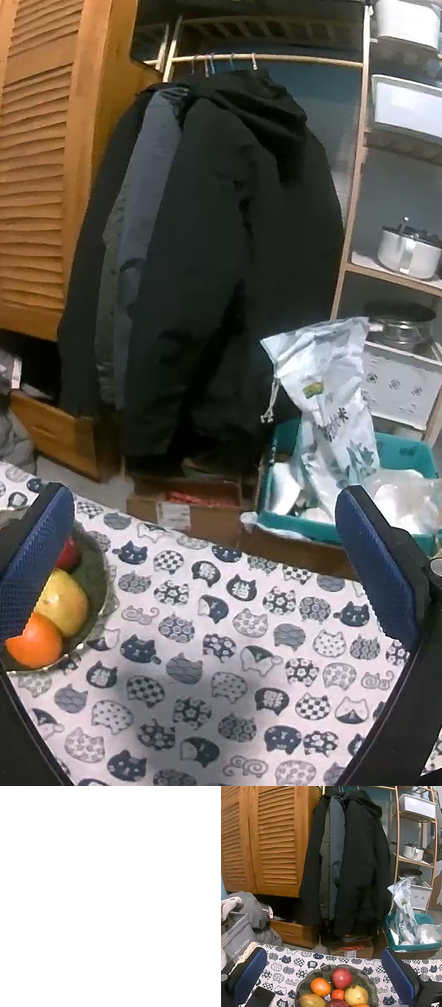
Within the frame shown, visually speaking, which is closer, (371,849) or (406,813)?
(371,849)

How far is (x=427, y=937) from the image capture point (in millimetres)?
604

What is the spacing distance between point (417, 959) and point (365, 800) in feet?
2.883

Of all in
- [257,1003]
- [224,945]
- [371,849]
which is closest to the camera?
[257,1003]

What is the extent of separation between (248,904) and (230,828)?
560 mm

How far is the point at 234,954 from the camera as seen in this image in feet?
1.381

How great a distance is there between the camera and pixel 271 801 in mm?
585

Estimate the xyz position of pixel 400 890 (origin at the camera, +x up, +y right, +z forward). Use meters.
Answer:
(0.033, 0.332, 0.607)

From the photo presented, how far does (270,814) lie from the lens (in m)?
0.621

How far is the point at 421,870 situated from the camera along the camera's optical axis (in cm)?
100.8

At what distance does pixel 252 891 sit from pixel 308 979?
0.742m

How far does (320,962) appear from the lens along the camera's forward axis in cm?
46.5

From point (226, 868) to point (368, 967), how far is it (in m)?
1.126

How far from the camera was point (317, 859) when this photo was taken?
2.089ft

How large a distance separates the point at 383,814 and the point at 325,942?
1.121 m

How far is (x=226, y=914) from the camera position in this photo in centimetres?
52.4

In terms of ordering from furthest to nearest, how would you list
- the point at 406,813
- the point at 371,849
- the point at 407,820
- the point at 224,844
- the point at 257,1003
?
the point at 407,820, the point at 224,844, the point at 406,813, the point at 371,849, the point at 257,1003

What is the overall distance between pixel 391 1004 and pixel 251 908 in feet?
2.714

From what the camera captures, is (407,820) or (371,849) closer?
(371,849)

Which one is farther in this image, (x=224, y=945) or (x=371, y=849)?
(x=371, y=849)

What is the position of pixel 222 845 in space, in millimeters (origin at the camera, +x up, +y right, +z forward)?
(407, -795, 745)

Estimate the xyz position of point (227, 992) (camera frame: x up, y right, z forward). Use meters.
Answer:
(-0.053, -0.058, 0.046)

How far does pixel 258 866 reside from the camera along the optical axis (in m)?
0.769
